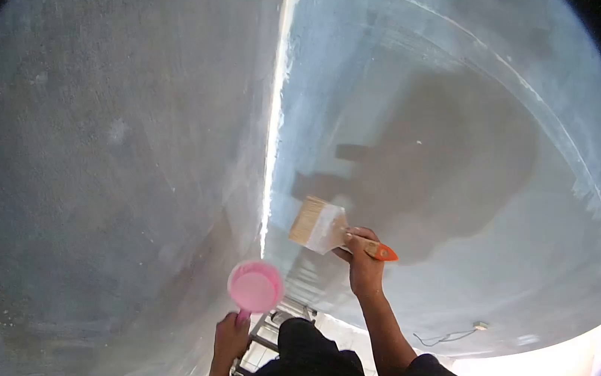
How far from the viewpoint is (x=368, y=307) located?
372 mm

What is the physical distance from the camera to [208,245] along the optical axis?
566mm

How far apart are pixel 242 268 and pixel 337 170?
14.74 inches

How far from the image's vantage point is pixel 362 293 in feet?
1.254

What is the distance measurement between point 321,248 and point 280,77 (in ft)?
1.304

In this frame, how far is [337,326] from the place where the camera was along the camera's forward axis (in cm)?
201.1

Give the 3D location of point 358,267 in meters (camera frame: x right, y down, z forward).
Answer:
(0.105, 0.139, 0.385)

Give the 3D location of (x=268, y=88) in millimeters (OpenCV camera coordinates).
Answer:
(-71, -236, 501)

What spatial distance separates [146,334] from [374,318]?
19.34 inches

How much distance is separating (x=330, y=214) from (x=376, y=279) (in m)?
0.152

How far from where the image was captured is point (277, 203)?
93.0 centimetres

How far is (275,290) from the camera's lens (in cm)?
57.7

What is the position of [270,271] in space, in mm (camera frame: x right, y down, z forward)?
(-78, 221, 580)

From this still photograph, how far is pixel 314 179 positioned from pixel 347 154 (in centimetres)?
15.7

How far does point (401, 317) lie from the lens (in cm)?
120.7

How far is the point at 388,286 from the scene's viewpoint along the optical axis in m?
0.992

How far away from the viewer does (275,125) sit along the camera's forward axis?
631 mm
